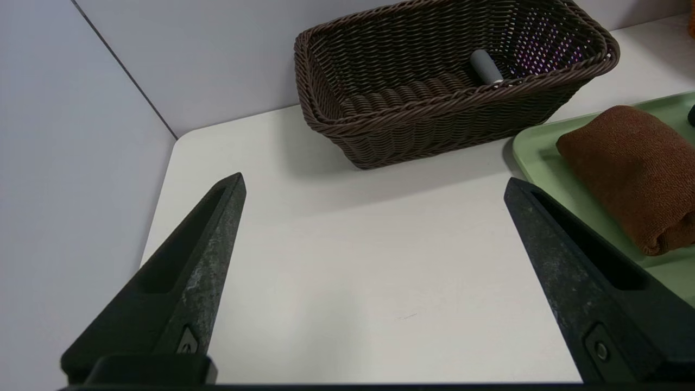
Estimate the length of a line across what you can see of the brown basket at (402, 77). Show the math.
True span ~ 29.4 cm
Opposite edges: (301, 105), (609, 35)
Span in the image = sqrt((609 - 301)**2 + (105 - 35)**2) = 316 px
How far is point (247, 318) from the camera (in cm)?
32.5
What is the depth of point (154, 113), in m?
0.491
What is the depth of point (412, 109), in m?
0.307
